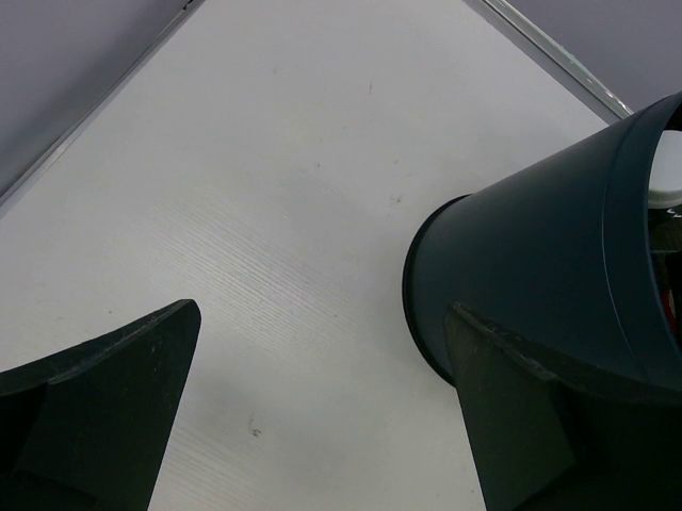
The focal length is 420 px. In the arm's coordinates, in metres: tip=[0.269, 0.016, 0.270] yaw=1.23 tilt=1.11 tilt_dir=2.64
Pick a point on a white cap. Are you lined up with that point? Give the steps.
White cap: pixel (666, 188)
Spot straight below the gripper: (249, 332)
Error right in the image: about 0.182 m
Error up in the image: about 0.067 m
Image right, in the arm's axes = (cos(yaw), sin(yaw)) = (cos(1.23), sin(1.23)) = (0.334, 0.942)
Image up, in the arm's axes = (-sin(yaw), cos(yaw)) = (-0.942, 0.334)
Move = error right * image right + error up * image up = 0.182 * (0.334, 0.942) + 0.067 * (-0.942, 0.334) = (-0.002, 0.194) m
New position = tip + move = (0.269, 0.016) + (-0.002, 0.194) = (0.267, 0.210) m
Length of the move = sqrt((-0.002)^2 + 0.194^2) = 0.194 m
Lined up (within 0.02 m)? 0.194 >= 0.02, so no
